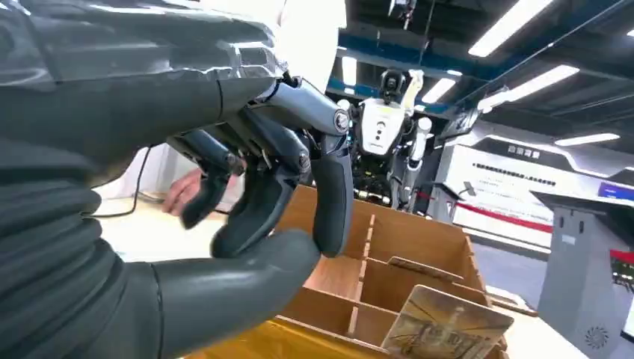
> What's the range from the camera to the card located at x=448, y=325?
7.2 in
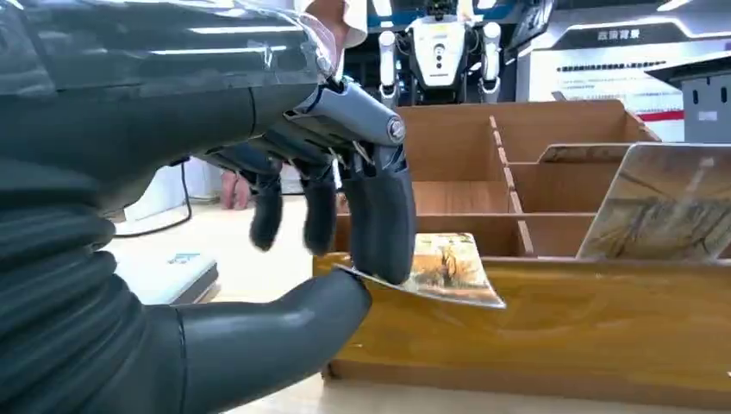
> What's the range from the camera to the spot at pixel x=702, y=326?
6.2 in
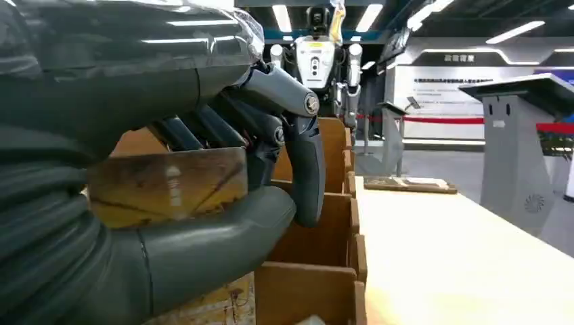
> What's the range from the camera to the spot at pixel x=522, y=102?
44.3 in
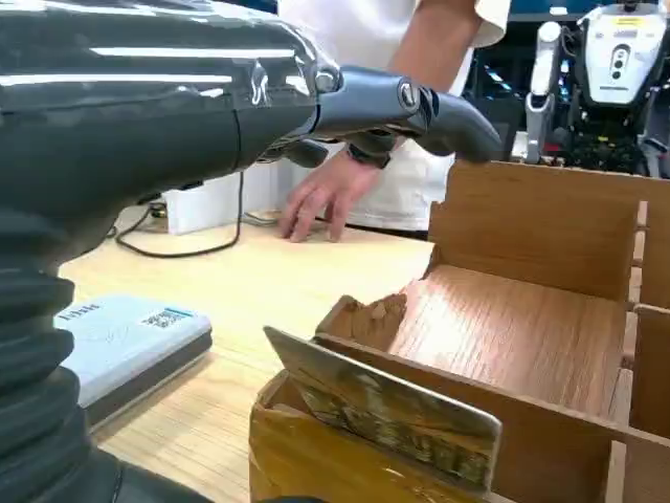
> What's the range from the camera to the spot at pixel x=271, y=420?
5.4 in
